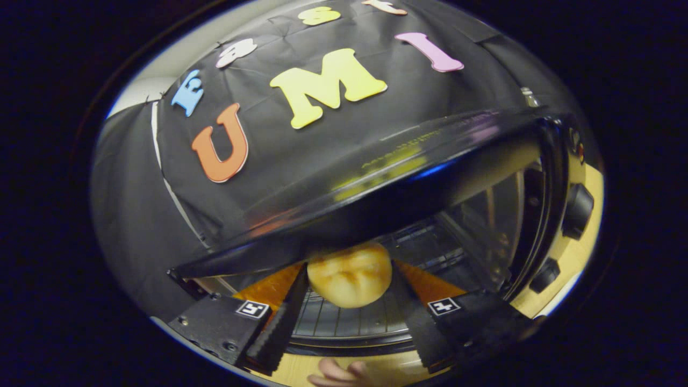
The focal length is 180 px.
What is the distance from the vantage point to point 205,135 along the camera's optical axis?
0.53 metres

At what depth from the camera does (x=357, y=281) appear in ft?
0.35

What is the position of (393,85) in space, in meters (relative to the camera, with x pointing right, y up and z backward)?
(0.162, 0.422, -0.445)

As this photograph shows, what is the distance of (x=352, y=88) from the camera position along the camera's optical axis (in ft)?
1.52

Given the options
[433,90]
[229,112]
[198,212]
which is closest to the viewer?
[433,90]

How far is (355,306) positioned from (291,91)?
2.177 feet

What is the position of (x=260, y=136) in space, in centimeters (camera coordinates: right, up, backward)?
(-29.9, 24.6, -52.5)

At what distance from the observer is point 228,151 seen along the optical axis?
1.795ft

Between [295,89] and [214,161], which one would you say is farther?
[214,161]

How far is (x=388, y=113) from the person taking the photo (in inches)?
18.75

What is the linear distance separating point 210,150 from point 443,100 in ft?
3.08

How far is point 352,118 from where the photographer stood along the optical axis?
49.3cm

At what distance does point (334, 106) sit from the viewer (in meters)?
0.49

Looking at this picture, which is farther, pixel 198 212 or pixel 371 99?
pixel 198 212

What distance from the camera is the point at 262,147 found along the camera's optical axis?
0.54 meters

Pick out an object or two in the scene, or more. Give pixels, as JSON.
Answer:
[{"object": "oven", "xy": [409, 177]}]

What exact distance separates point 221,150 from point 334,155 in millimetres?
479

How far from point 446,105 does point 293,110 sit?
532 mm
